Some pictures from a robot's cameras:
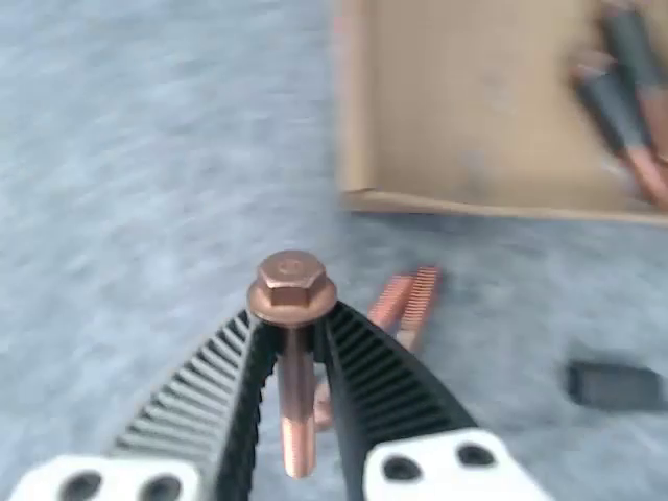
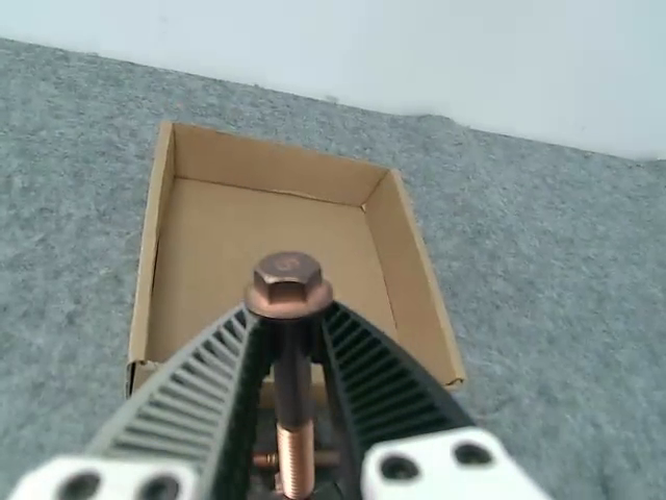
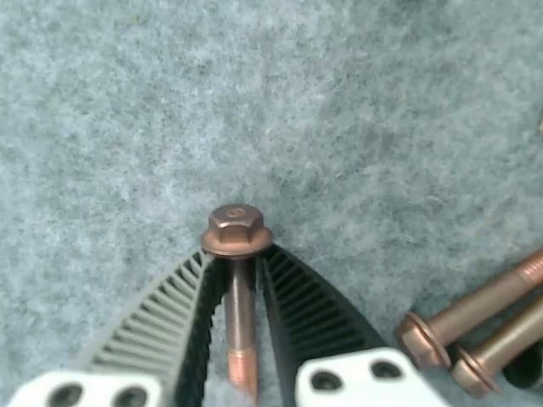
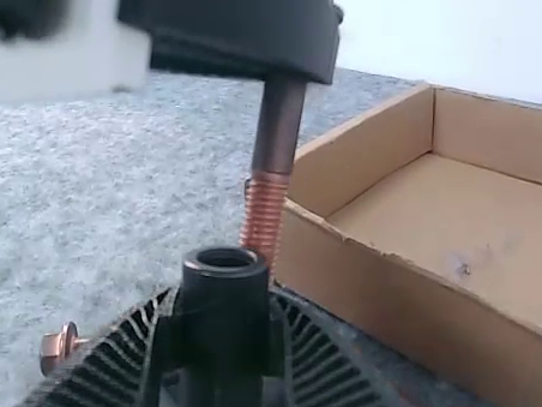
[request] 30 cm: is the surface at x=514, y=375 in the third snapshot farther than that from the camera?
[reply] No
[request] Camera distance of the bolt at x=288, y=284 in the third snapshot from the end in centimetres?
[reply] About 10.4 cm
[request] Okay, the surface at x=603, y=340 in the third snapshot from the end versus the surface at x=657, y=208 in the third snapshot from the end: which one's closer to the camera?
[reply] The surface at x=603, y=340 in the third snapshot from the end
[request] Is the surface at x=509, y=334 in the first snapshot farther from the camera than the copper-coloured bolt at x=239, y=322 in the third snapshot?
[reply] Yes
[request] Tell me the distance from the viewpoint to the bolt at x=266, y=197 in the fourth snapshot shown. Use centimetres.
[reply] About 11.4 cm
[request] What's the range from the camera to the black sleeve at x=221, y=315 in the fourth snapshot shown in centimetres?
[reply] About 10.8 cm
